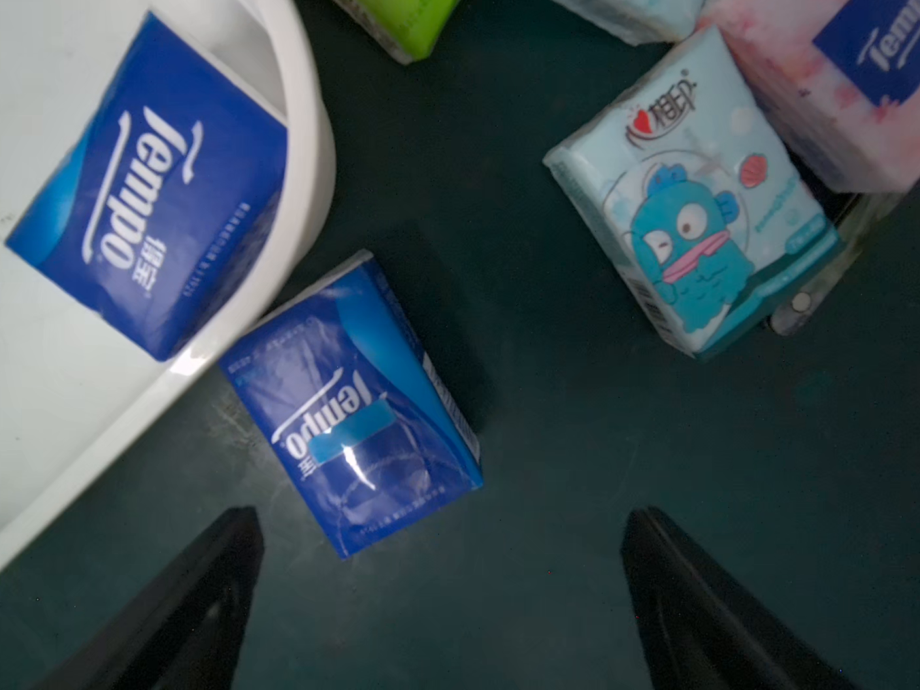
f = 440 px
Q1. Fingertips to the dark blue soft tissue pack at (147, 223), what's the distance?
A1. Around 3.9 inches.

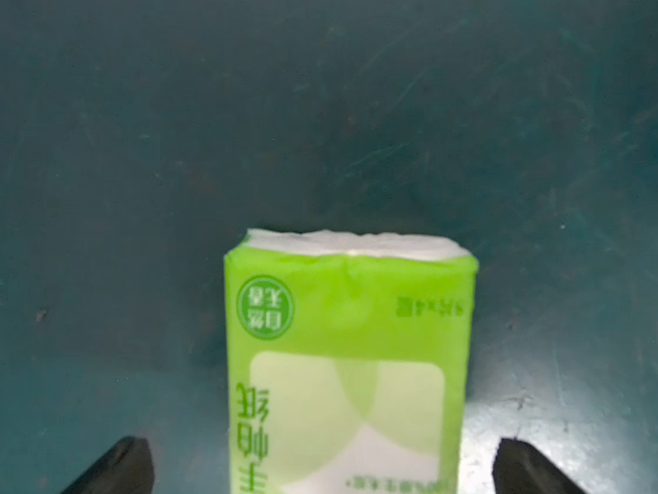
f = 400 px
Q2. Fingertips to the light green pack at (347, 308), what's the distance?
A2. Around 1.7 inches.

